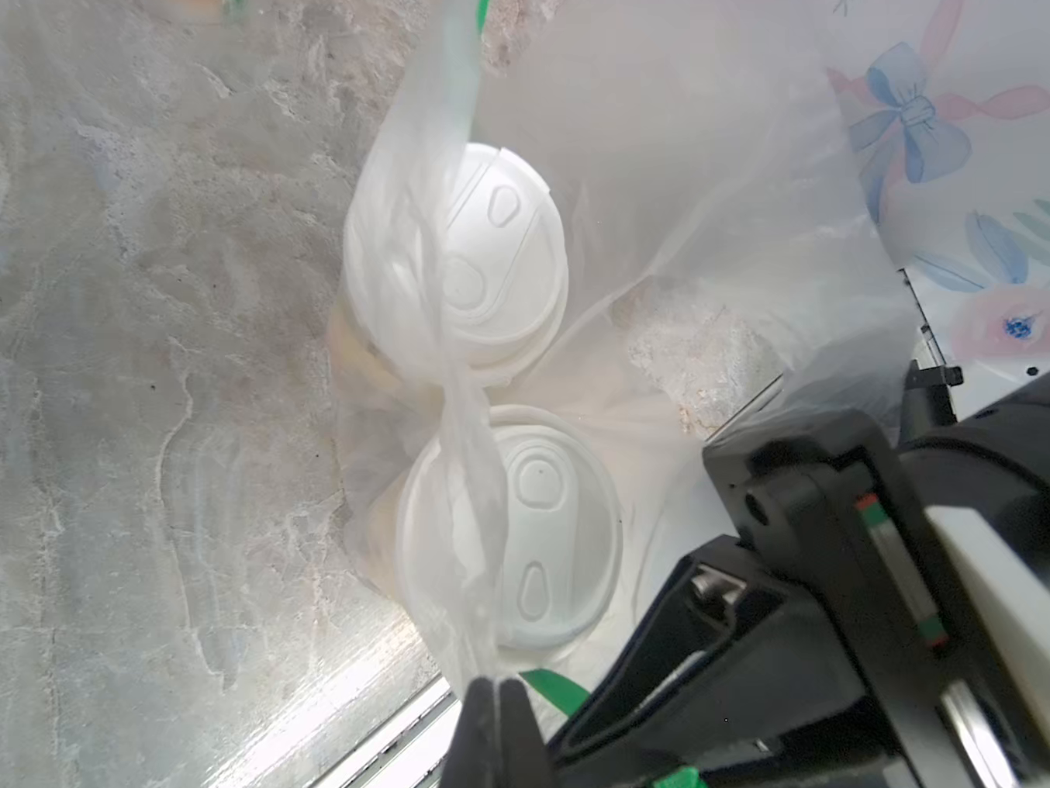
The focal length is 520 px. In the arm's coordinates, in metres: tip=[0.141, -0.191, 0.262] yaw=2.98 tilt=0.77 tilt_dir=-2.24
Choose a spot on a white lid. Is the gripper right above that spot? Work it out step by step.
White lid: pixel (560, 567)
Where the gripper would land: (329, 565)
Offset right in the picture ≈ 0.052 m
Offset up in the picture ≈ 0.014 m
Picture right, in the arm's axes = (cos(yaw), sin(yaw)) = (cos(2.98), sin(2.98)) = (-0.987, 0.161)
Picture up, in the arm's axes = (-sin(yaw), cos(yaw)) = (-0.161, -0.987)
Move = offset right · picture right + offset up · picture up = 0.052 · (-0.987, 0.161) + 0.014 · (-0.161, -0.987) = (-0.054, -0.005) m
New position = tip + move = (0.141, -0.191) + (-0.054, -0.005) = (0.087, -0.196) m
Length of the move = √((-0.054)² + (-0.005)²) = 0.054 m
Lined up (within 0.02 m)? 0.054 ≥ 0.02, so no
